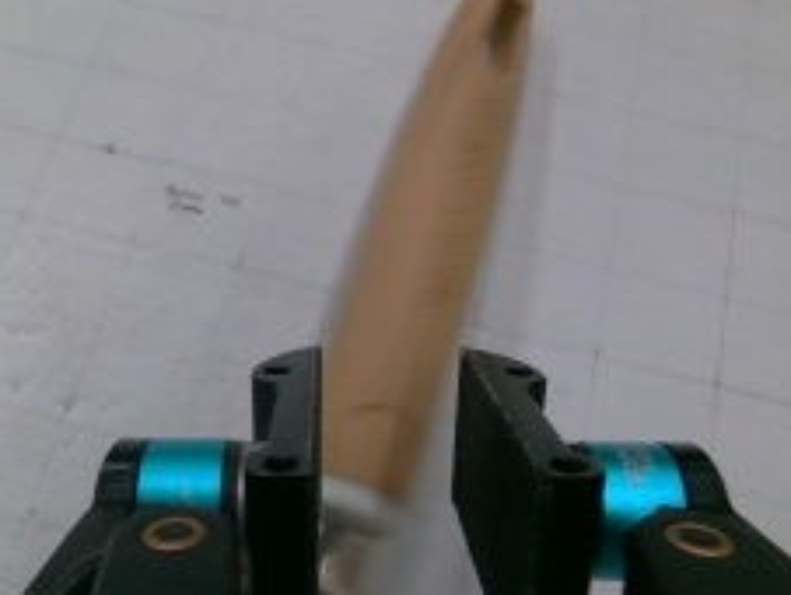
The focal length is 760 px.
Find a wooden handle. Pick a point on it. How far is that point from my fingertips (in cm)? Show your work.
Where the fingertips would meet: at (383, 428), depth ≈ 11.4 cm
Wooden handle: at (393, 344), depth ≈ 12.7 cm
Forward = object depth - fingertip depth = 12.7 - 11.4 = 1.3 cm
Right of the fingertips ≈ 0.3 cm
Down from the fingertips ≈ -1.3 cm
Total distance = √(forward² + right² + down²) = √(1.3² + 0.3² + (-1.3)²) = 1.9 cm
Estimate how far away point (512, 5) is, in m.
0.170
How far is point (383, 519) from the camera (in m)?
0.113
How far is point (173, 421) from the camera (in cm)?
14.2
